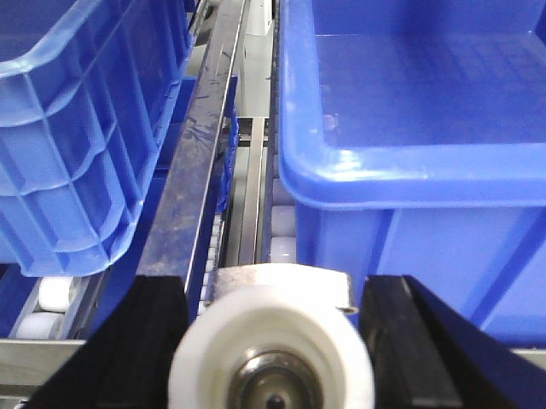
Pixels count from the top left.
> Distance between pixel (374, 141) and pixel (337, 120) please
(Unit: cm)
4.9
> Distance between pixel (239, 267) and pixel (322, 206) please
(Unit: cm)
4.4
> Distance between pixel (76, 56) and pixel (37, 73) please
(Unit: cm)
3.5
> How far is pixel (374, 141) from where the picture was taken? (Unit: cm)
41.4
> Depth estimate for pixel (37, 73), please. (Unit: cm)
21.5
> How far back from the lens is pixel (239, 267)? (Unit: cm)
13.1
